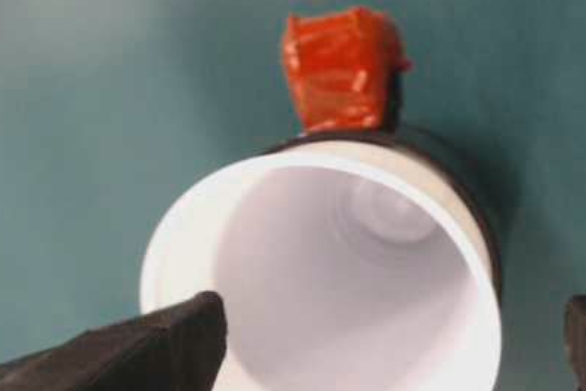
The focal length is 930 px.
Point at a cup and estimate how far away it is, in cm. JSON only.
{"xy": [335, 325], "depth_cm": 25.2}
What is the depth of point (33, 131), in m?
0.286
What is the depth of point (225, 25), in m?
0.271
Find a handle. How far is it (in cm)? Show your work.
Position in the image: (341, 68)
Opposite edges: (345, 11), (345, 131)
Size in pixels = 131 - 11 = 120 px
Physical size ≈ 2.7 cm
Depth = focal length × physical size / size in pixels = 930 × 2.7 / 120 = 20.9 cm
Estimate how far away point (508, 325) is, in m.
0.286
